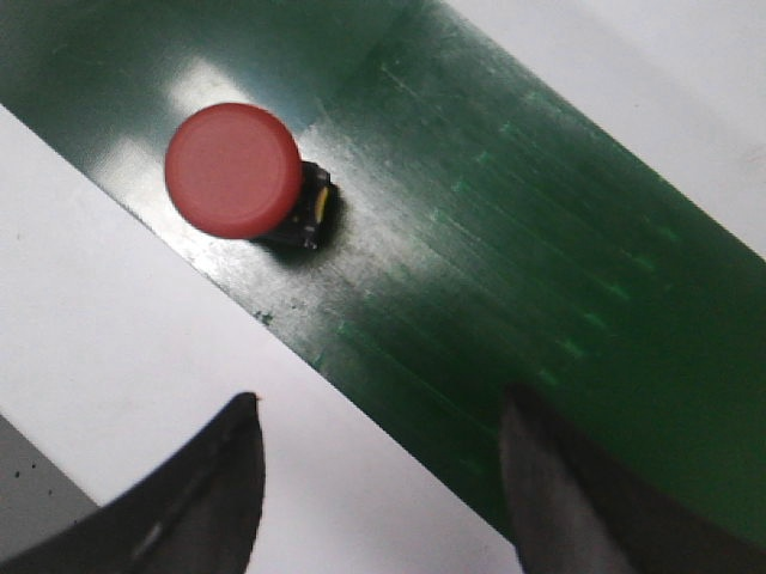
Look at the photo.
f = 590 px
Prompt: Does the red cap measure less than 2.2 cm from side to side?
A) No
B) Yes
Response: A)

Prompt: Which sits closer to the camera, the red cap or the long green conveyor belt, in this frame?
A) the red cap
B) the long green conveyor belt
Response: A)

